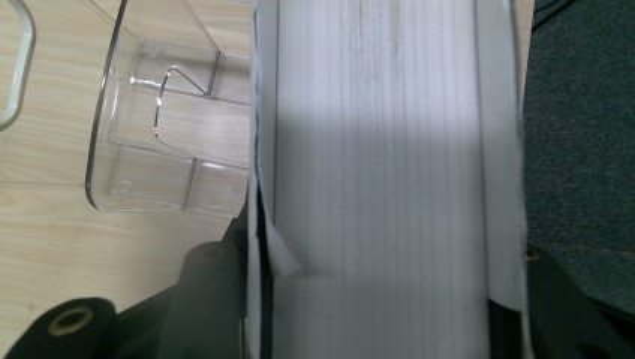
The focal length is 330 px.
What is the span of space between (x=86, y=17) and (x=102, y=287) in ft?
0.803

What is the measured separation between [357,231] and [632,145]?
3.987ft

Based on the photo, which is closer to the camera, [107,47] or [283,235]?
[283,235]

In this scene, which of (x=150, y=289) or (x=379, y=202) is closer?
(x=379, y=202)

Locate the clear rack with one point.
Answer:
[165,118]

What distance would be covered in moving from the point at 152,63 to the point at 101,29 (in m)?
0.060

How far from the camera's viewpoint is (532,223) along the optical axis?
0.908 m

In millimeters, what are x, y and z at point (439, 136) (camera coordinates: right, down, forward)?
(26, -9, 70)

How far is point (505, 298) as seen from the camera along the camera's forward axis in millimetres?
64

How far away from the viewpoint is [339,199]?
0.231ft

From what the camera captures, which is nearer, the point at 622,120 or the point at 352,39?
the point at 352,39

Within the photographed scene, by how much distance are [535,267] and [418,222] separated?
2.5cm

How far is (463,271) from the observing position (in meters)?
0.068

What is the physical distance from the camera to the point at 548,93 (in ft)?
3.038

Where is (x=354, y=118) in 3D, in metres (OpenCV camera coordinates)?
(0.008, -0.013, 0.071)

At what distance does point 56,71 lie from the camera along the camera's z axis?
0.292m

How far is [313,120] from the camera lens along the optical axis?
0.233ft

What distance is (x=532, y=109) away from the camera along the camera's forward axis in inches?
36.47
